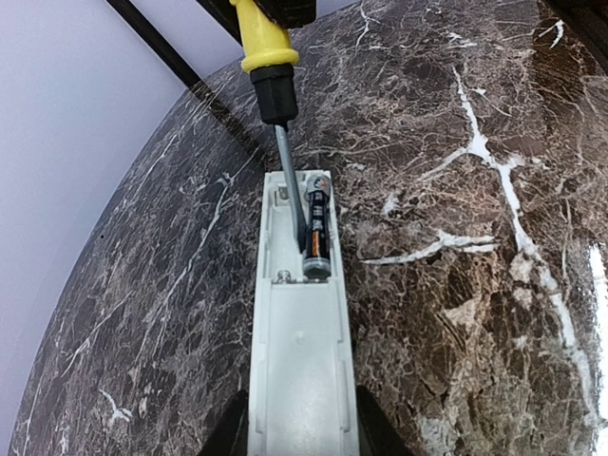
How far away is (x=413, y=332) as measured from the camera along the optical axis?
0.449 feet

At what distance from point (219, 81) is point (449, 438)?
627 millimetres

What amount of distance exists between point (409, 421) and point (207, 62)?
827mm

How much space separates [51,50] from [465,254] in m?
0.758

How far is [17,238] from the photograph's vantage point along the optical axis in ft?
1.363

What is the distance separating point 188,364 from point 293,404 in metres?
0.152

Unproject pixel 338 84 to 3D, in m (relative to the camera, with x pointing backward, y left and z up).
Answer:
(-0.305, -0.043, 0.146)

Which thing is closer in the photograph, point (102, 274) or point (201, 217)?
point (201, 217)

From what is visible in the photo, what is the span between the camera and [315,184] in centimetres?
13.6

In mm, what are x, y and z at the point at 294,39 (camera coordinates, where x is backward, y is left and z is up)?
(-480, 4, 316)

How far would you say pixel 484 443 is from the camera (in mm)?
92

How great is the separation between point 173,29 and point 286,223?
2.513 feet

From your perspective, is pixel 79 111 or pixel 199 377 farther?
pixel 79 111

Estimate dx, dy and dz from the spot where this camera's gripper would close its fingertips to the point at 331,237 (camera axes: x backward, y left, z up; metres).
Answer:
(-0.025, -0.010, 0.051)

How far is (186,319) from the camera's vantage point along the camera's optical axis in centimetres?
22.9

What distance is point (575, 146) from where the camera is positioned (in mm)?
131

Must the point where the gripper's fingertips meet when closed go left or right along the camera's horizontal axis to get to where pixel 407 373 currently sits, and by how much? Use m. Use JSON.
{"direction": "right", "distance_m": 0.046}

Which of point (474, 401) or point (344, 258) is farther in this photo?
point (344, 258)

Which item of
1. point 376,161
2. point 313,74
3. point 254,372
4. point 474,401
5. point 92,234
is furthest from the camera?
point 92,234

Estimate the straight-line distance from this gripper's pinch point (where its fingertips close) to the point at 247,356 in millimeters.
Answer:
95

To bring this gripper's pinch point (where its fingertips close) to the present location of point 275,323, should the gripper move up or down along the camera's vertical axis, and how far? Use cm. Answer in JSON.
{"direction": "up", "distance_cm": 2.6}

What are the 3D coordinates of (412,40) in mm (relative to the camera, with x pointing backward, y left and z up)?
(-282, -120, 194)

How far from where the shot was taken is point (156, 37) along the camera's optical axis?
65.4 centimetres

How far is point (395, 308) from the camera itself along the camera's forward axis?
0.149 meters

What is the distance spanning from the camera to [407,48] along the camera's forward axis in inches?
10.89

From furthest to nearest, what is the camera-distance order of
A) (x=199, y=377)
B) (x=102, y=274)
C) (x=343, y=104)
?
(x=102, y=274) → (x=343, y=104) → (x=199, y=377)

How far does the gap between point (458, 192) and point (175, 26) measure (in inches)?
30.08
